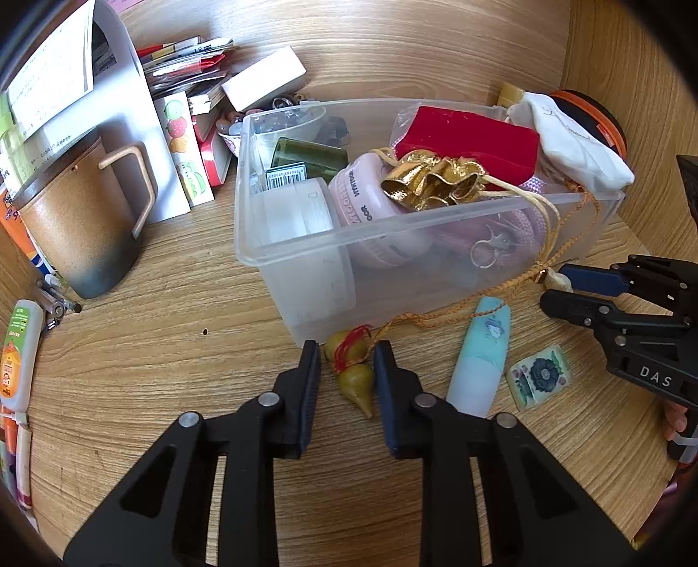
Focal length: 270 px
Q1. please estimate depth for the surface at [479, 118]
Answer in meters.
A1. 0.121 m

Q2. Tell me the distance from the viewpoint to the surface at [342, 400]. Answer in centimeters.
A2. 11.4 cm

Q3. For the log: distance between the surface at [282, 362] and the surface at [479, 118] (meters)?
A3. 0.173 m

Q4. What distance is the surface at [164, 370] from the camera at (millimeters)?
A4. 117 mm

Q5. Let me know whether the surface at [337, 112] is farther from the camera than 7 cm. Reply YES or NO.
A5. YES

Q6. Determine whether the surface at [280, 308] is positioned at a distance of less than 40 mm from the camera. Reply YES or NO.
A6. NO

